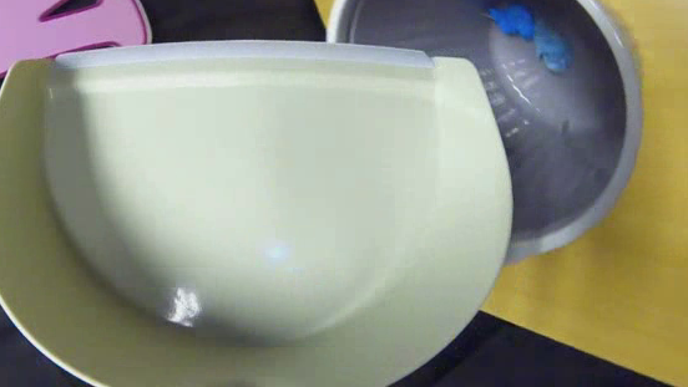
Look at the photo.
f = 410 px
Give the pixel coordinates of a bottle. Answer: No bottle in view.
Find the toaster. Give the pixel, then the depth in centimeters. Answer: Not in this picture.
